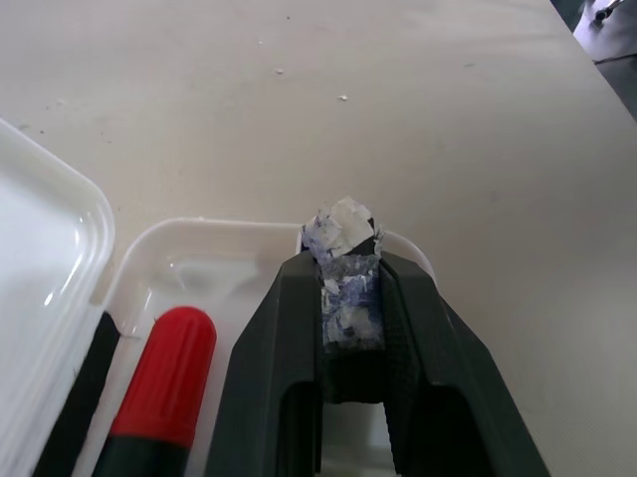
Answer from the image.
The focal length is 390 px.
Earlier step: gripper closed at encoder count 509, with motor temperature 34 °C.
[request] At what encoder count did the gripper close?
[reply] The gripper closed at encoder count 509.
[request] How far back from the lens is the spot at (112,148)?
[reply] 7.1 inches
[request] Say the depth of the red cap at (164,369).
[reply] 4.0 inches
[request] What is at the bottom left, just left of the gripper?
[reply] It looks like a marker pen with a red cap and a dark body.
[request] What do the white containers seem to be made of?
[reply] They seem to be made of smooth, glossy plastic.
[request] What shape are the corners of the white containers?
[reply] The corners are rounded.
